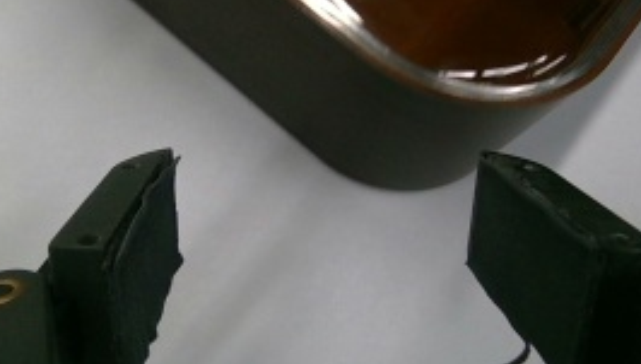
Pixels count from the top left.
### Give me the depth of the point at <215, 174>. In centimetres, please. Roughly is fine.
About 17 centimetres

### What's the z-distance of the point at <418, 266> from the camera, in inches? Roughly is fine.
About 7 inches

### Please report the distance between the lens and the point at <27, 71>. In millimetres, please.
About 170 millimetres

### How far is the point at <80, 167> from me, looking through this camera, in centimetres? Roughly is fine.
About 16 centimetres

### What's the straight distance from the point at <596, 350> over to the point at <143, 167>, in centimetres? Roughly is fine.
About 7 centimetres

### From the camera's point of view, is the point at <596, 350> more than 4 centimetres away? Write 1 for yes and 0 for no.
1

